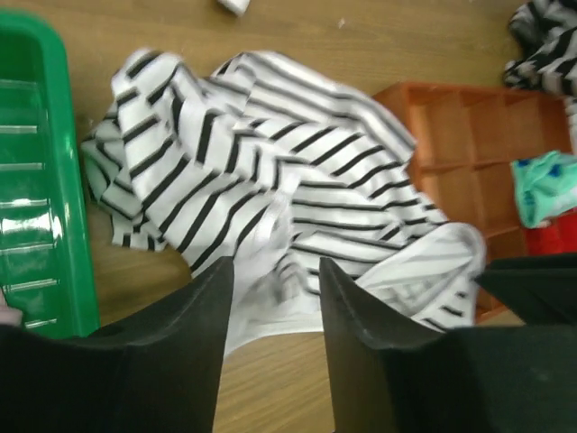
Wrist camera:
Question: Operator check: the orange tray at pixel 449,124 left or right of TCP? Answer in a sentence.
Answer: Relative to my fingers, the orange tray at pixel 449,124 is on my right.

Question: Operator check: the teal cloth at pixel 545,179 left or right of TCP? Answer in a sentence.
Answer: Relative to my fingers, the teal cloth at pixel 545,179 is on my right.

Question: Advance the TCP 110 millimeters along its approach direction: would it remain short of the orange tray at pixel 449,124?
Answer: yes

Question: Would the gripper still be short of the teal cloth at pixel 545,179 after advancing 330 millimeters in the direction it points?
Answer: no

